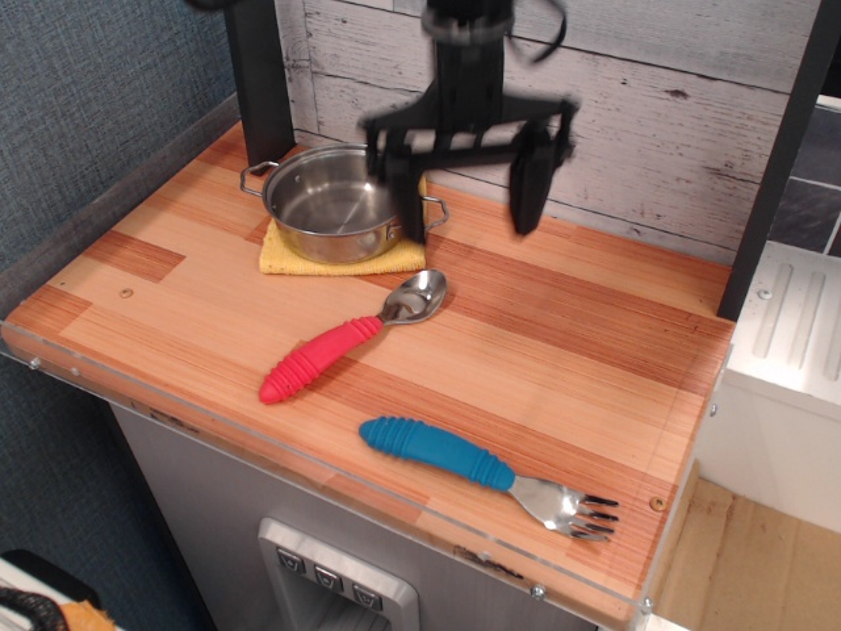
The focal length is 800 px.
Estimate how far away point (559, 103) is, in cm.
38.4
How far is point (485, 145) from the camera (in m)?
0.392
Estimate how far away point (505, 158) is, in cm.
38.9
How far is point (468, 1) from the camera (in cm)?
32.6
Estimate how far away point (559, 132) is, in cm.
38.6
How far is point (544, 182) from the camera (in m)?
0.390
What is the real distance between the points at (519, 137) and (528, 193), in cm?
2.9
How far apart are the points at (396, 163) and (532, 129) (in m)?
0.069
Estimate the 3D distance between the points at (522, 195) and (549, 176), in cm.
1.9
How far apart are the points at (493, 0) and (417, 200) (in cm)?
10.1
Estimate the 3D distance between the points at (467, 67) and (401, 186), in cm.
6.4
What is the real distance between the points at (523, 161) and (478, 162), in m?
0.022
